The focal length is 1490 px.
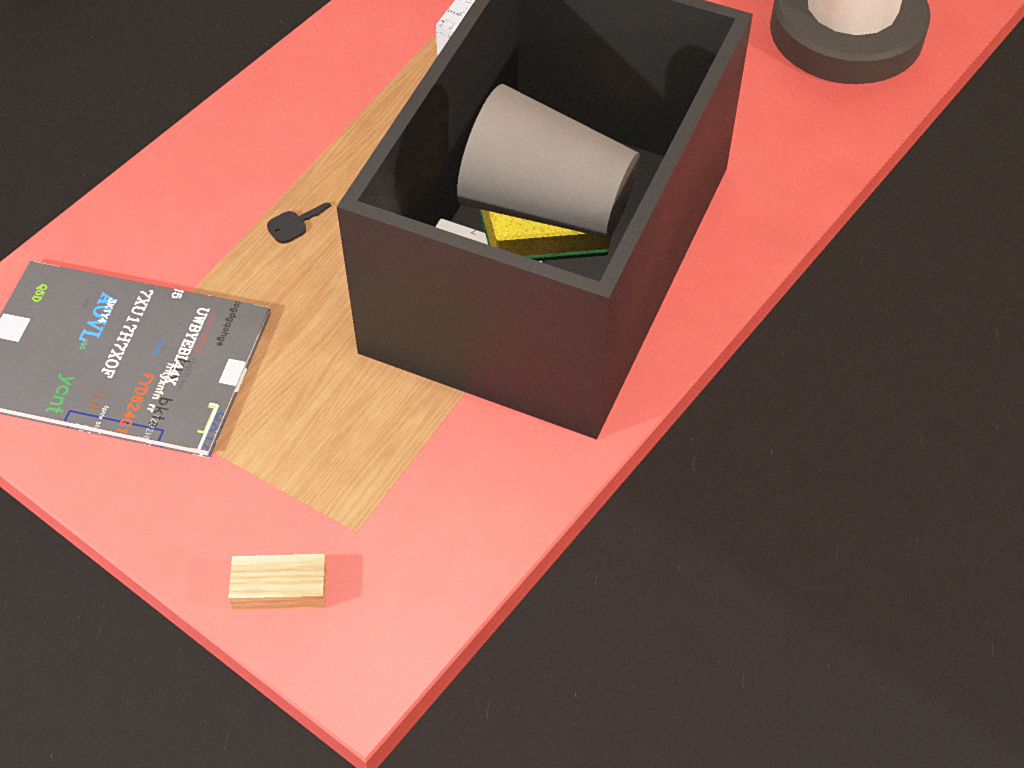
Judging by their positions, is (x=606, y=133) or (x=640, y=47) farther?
(x=606, y=133)

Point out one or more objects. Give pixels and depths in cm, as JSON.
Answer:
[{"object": "book", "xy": [124, 357], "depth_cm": 114.7}, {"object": "key", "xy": [292, 224], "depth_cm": 123.2}]

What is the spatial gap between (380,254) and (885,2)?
21.26 inches

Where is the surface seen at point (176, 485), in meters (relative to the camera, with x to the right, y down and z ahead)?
(-0.245, 0.074, 1.092)

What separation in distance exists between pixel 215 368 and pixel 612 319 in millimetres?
323

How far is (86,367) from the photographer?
3.745ft

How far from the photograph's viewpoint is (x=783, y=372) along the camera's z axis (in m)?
1.969

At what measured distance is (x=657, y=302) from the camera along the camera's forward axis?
1165mm

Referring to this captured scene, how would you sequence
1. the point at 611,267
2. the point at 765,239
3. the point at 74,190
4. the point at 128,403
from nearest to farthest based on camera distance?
the point at 611,267 → the point at 128,403 → the point at 765,239 → the point at 74,190

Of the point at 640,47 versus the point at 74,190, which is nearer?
the point at 640,47

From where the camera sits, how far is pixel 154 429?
110.9cm

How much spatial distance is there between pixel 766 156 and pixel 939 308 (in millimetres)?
838

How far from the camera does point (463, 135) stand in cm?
119.1

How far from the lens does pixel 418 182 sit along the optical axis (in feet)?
3.704

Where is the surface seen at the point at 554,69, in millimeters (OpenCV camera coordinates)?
(36, -263, 1251)

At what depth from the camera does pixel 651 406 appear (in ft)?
3.715

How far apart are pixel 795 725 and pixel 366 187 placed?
0.937 metres

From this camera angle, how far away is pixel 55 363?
1.144 metres
